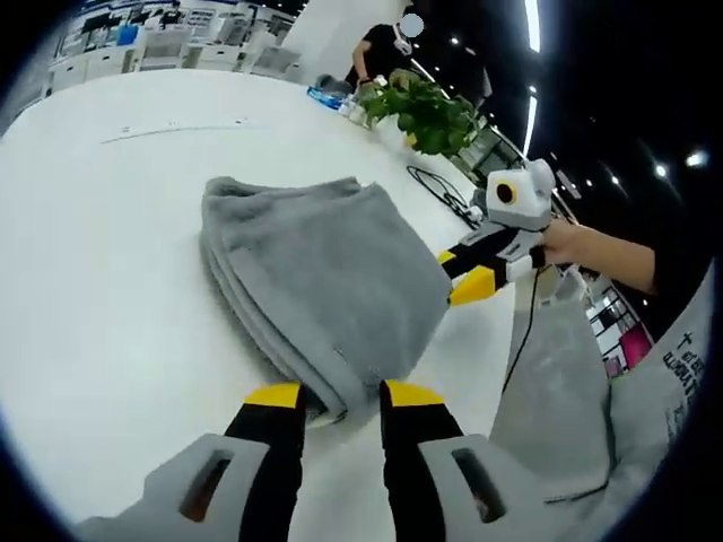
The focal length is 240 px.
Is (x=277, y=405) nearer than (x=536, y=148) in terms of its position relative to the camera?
Yes

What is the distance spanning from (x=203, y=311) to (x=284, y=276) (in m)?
0.063

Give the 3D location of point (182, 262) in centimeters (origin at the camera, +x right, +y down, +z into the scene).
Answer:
(-12.7, -0.9, 14.5)

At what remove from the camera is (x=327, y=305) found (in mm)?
138

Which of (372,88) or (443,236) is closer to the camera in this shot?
(443,236)

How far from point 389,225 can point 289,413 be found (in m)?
0.166

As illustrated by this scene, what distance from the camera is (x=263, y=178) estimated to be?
257 millimetres

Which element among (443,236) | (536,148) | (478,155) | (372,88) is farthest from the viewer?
(478,155)

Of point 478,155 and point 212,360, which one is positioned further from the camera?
point 478,155

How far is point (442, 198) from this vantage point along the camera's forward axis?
0.640m

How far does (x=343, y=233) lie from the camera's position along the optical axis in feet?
0.583

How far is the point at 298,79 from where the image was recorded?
2070 mm

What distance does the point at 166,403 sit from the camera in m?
0.089

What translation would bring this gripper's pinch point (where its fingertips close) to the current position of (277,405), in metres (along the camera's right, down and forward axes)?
(-0.027, 0.001, -0.044)

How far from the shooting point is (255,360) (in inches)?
5.42

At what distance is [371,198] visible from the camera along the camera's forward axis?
21.8cm

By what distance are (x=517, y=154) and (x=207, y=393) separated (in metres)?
6.938

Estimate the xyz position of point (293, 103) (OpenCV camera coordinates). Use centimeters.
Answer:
(-17.3, -49.3, 54.6)

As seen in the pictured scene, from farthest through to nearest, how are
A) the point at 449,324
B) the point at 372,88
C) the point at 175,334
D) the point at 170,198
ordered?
the point at 372,88
the point at 449,324
the point at 170,198
the point at 175,334

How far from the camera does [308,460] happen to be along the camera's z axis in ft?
0.371

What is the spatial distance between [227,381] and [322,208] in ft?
0.473

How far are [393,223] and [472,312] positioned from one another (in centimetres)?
22.4

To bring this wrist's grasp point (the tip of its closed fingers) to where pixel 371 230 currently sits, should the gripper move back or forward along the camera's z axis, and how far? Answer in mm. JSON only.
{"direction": "forward", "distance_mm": 67}

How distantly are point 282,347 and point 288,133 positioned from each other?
410 millimetres

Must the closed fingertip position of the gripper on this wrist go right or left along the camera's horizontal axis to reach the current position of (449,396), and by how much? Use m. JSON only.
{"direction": "right", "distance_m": 0.100}

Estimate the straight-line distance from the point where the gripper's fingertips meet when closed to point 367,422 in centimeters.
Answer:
6.3

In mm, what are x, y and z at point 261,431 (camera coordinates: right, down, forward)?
(-30, 51, 62)
